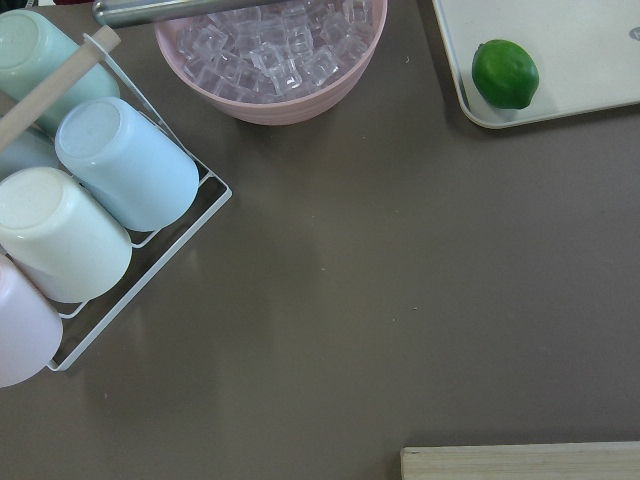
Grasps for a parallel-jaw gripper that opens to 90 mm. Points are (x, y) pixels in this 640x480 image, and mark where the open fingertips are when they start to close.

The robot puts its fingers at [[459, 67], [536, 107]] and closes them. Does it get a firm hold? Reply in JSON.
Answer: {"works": true}

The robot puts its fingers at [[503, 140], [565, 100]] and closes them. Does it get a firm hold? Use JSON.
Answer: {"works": false, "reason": "misses"}

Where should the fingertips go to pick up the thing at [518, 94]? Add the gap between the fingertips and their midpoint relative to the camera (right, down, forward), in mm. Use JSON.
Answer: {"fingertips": [[455, 86], [544, 77]], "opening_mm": 85, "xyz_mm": [174, -156, 450]}

